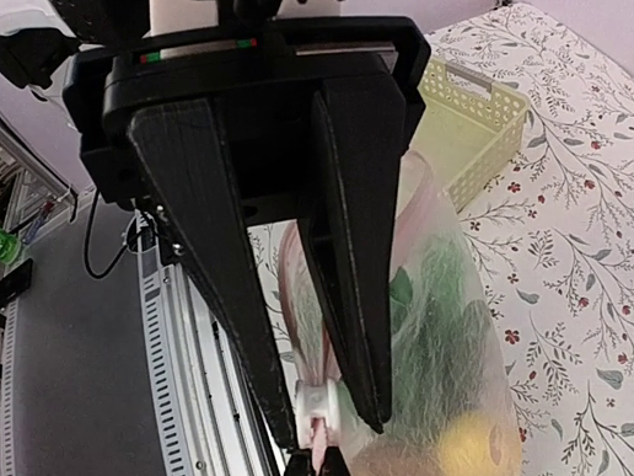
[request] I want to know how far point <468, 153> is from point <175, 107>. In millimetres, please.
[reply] About 528 millimeters apart.
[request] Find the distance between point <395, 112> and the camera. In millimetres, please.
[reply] Around 93 millimeters.
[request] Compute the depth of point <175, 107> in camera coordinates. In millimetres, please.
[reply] Around 82 millimeters.
